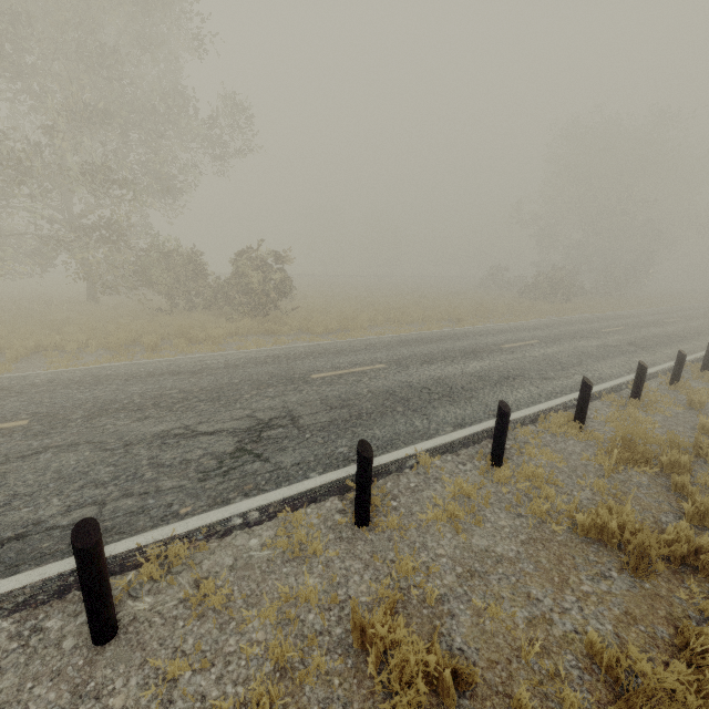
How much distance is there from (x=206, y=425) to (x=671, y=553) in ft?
20.8

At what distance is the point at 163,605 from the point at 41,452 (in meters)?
3.39

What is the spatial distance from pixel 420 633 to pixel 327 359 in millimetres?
7581

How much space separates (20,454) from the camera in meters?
4.95

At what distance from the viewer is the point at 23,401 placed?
262 inches

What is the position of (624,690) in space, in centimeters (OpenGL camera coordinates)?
(206, -257, -271)

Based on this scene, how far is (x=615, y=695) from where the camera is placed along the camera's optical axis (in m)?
2.68

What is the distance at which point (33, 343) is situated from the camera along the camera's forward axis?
1083cm

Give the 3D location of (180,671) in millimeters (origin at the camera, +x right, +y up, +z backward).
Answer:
(-1275, -2319, -2590)

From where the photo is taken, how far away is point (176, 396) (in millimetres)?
7141

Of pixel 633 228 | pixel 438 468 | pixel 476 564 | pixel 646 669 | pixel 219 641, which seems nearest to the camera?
pixel 646 669

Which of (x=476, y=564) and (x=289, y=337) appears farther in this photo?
(x=289, y=337)

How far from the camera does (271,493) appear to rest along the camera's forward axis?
452cm

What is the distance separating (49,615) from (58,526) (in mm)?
1018

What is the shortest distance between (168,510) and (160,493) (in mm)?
356

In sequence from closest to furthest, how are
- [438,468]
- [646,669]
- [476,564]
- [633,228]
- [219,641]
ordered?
1. [646,669]
2. [219,641]
3. [476,564]
4. [438,468]
5. [633,228]

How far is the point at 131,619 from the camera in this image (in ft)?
10.1

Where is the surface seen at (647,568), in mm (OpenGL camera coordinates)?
(3143, -2299, -3803)

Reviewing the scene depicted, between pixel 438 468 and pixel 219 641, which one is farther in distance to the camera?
pixel 438 468

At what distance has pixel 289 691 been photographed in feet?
8.55

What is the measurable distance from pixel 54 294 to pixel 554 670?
98.9ft

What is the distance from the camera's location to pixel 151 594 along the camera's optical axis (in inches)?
129

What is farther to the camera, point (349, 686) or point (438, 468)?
point (438, 468)
